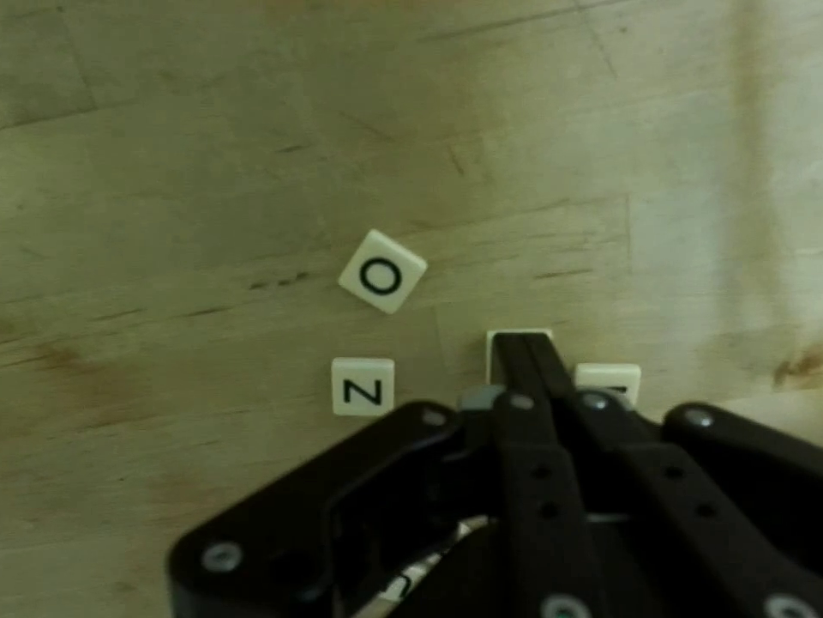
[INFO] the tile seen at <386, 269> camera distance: 173 mm
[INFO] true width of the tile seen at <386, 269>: 19 mm
